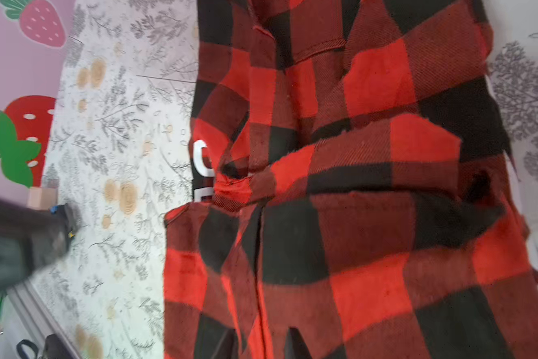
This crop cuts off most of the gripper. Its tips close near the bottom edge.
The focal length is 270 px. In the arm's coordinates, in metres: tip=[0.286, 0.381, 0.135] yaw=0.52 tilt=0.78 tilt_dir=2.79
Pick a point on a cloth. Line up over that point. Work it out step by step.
Cloth: pixel (356, 232)
Going straight down, the gripper lands at: (310, 308)
Error right in the image ≈ 0.023 m
Error up in the image ≈ 0.035 m
Image right, in the arm's axes = (cos(yaw), sin(yaw)) = (cos(0.52), sin(0.52)) = (0.868, 0.497)
Image up, in the arm's axes = (-sin(yaw), cos(yaw)) = (-0.497, 0.868)
Move = error right × image right + error up × image up = 0.023 × (0.868, 0.497) + 0.035 × (-0.497, 0.868) = (0.003, 0.042) m
Goal = tip + move = (0.286, 0.381) + (0.003, 0.042) = (0.289, 0.423) m
Distance to move = √(0.003² + 0.042²) = 0.042 m
Lined up to begin with (within 0.02 m)? 0.042 ≥ 0.02, so no
